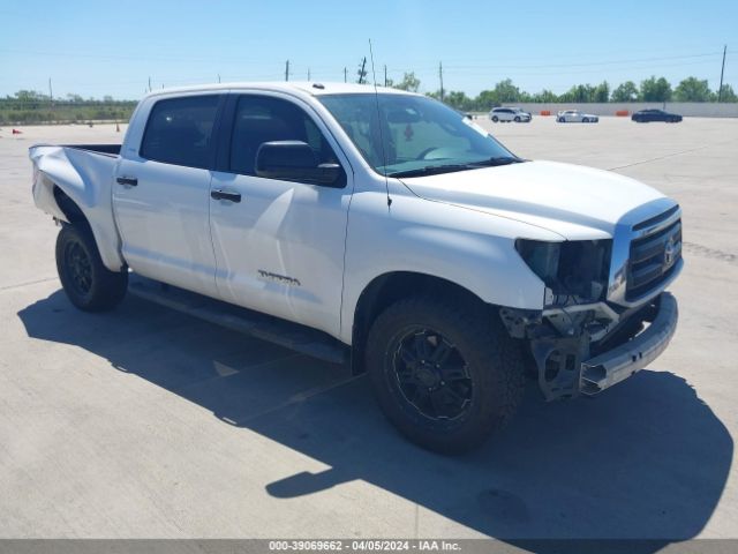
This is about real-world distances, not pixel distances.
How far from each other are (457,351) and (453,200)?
2.63 feet

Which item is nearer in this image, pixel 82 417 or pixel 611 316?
pixel 611 316

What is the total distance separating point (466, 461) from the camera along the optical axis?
372cm

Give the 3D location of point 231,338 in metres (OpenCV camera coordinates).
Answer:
(-1.14, 0.51, 5.61)

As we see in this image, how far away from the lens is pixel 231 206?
14.7ft

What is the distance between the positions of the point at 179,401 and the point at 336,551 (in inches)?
74.0

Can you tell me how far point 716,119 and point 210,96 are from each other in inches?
3283

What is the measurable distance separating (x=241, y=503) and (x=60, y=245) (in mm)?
3921

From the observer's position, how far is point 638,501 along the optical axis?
3.33 m

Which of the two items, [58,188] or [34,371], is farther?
[58,188]

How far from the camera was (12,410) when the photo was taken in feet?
14.2

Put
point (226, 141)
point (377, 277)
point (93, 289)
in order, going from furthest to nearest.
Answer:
point (93, 289), point (226, 141), point (377, 277)

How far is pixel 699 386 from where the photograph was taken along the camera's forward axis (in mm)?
4609

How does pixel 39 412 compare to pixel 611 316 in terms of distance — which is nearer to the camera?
pixel 611 316

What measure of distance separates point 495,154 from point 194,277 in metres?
2.33

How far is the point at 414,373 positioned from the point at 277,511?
1038mm

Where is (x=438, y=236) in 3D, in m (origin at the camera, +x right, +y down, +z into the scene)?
(0.36, -0.21, 3.46)

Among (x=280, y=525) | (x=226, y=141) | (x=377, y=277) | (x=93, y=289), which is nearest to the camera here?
(x=280, y=525)

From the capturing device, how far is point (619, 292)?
3.42 m

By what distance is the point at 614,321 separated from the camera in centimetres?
345

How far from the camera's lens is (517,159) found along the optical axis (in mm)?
4781

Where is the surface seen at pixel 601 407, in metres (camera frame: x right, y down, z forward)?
(1.49, 0.84, 4.36)

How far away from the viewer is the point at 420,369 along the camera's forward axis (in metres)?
3.72
